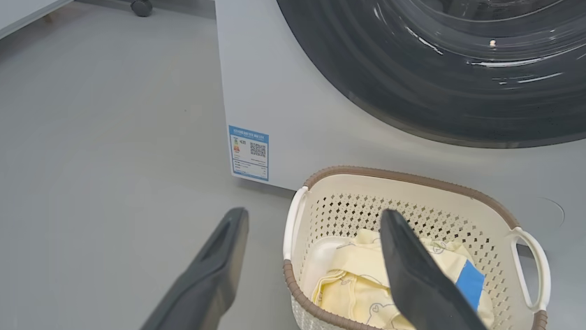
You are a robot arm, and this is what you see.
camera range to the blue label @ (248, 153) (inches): 22
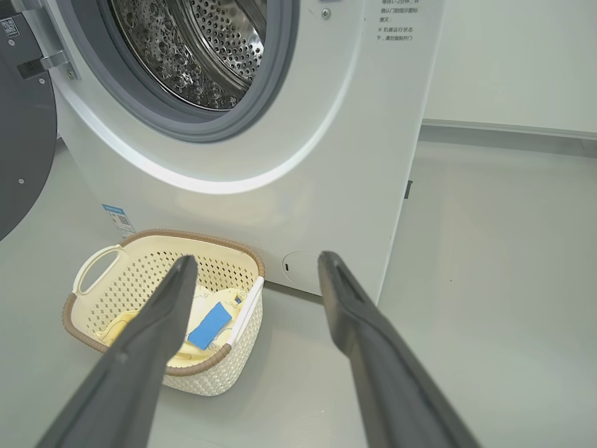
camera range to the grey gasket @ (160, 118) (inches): 17
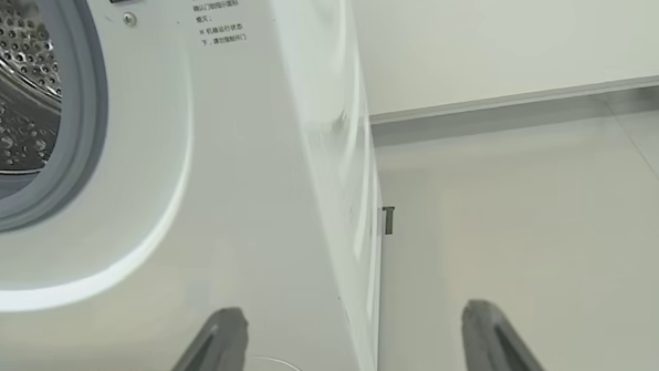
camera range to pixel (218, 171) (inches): 16
